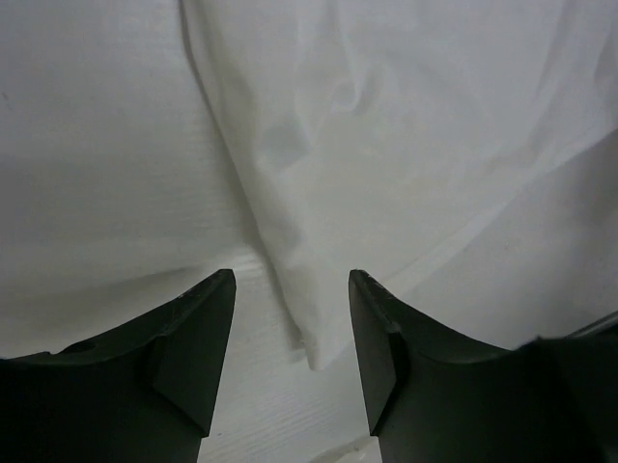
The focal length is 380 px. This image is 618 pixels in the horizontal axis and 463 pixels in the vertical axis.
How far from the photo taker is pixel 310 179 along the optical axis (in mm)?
180

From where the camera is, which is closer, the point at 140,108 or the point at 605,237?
the point at 140,108

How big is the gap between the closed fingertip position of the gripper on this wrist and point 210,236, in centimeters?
4.2

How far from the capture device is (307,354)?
0.212m

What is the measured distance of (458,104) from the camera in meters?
0.211

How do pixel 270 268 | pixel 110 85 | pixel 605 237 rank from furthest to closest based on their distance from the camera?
pixel 605 237 > pixel 270 268 > pixel 110 85

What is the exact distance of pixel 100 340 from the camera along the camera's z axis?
0.081m

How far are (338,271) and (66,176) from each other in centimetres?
13.3

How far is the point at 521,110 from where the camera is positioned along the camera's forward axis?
0.778 ft

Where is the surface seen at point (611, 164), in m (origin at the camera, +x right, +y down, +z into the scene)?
(0.257, -0.060, 0.309)

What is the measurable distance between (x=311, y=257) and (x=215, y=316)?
0.080 m

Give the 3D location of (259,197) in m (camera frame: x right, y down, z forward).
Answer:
(-0.019, -0.018, 0.170)

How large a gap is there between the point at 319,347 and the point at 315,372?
1.7cm

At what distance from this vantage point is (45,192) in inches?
5.22

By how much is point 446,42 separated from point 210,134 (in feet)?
0.440

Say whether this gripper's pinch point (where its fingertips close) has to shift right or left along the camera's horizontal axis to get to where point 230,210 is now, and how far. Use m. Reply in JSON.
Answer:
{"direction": "left", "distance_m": 0.027}

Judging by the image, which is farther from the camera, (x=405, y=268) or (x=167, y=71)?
(x=405, y=268)

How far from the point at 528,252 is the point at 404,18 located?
0.205 m

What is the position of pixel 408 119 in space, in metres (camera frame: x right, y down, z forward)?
(0.056, -0.062, 0.198)

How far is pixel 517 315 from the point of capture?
1.016ft

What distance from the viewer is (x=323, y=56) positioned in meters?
0.165

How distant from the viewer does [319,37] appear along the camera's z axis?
0.162m

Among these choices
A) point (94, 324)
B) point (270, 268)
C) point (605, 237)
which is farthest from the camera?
point (605, 237)

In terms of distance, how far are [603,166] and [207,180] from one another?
1.060 ft

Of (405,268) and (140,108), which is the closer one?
(140,108)

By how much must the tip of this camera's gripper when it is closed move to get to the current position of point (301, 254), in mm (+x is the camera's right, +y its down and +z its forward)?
(5, -8, 42)

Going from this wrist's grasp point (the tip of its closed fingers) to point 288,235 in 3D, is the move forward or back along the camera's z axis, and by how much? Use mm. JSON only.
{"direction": "forward", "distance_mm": 35}
